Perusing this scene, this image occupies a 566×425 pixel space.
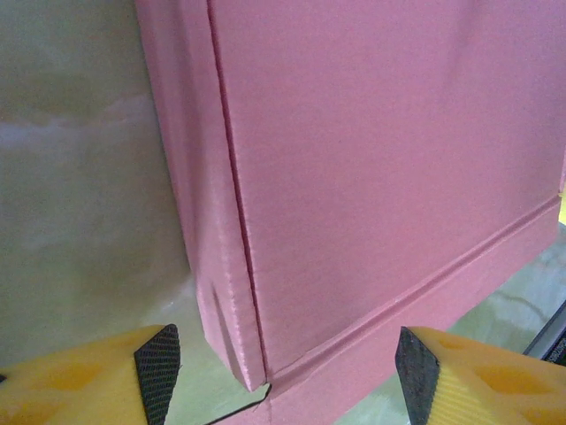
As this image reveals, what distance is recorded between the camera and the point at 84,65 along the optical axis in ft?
0.243

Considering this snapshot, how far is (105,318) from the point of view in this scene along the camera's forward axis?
3.44 inches

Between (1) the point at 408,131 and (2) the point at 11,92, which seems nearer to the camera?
(2) the point at 11,92

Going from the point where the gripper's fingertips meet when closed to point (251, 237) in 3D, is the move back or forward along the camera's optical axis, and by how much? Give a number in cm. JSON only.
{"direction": "back", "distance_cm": 1.9}

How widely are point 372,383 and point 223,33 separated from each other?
11.1 cm

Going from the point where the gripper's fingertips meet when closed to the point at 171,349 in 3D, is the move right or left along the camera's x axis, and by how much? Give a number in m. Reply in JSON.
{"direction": "left", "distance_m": 0.030}

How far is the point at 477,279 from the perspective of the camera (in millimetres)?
144

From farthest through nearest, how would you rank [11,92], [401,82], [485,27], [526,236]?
[526,236] > [485,27] > [401,82] > [11,92]

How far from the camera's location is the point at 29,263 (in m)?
0.075

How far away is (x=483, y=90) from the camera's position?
0.390 ft

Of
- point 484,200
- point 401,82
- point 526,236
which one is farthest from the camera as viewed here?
point 526,236

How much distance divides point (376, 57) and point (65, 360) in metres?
0.097

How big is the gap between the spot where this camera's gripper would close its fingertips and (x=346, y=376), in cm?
2.9

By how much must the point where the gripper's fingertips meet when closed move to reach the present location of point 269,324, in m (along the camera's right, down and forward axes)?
(-0.004, -0.003, -0.012)

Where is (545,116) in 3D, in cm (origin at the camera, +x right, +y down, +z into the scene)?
(11.8, -4.3, 15.5)

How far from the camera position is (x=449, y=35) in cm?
10.1

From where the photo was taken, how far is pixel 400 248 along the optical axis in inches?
4.20

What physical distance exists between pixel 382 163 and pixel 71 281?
83 millimetres

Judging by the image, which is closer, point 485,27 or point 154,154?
point 154,154

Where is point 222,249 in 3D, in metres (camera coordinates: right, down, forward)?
(-0.013, 0.008, 0.074)

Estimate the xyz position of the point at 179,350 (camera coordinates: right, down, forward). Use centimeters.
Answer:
(-2.9, 3.8, 9.5)

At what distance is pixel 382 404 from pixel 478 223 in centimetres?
10.5

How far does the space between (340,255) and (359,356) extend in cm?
3.7

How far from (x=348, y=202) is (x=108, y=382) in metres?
0.065

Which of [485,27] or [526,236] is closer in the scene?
[485,27]

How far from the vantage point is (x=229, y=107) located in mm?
67

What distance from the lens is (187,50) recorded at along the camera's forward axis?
0.205 ft
